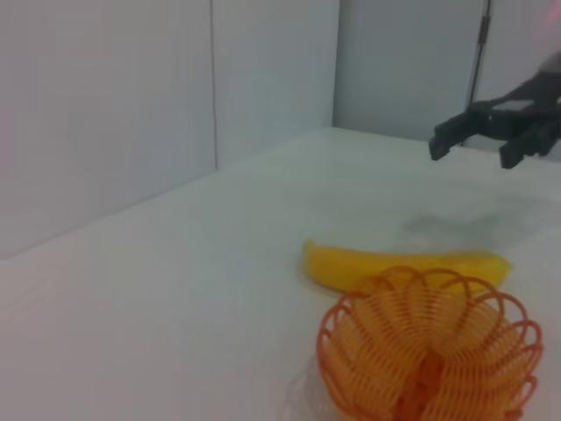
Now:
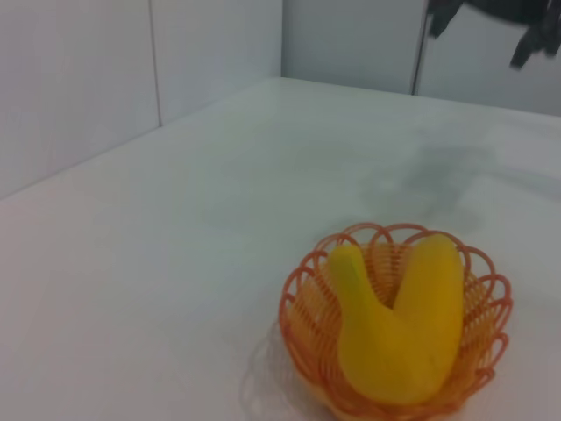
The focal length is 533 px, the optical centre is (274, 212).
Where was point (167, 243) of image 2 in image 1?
[217, 279]
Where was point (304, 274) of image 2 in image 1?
[341, 311]
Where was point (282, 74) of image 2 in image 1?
[333, 123]
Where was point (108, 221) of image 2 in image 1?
[164, 257]
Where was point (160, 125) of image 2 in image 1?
[216, 169]
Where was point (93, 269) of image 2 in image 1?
[149, 300]
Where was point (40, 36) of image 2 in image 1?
[114, 91]
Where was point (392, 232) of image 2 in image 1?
[427, 277]
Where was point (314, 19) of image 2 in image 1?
[363, 73]
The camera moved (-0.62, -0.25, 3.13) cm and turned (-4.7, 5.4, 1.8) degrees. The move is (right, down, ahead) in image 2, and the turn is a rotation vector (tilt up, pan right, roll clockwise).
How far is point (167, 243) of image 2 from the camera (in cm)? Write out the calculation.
Match in image 1: (217, 279)
Lens distortion: small
Without the rotation = (217, 279) rotated by (4.7, -5.4, -1.8) degrees = (168, 238)
Shift in y = 238 - 243 = -5 px, too small to triangulate
Depth ≈ 45.0 cm
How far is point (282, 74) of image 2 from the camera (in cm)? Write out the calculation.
Match in image 1: (333, 123)
Lens distortion: small
Without the rotation = (333, 123) rotated by (4.7, -5.4, -1.8) degrees = (280, 77)
Shift in y = 77 - 74 = 3 px, too small to triangulate
Depth ≈ 98.3 cm
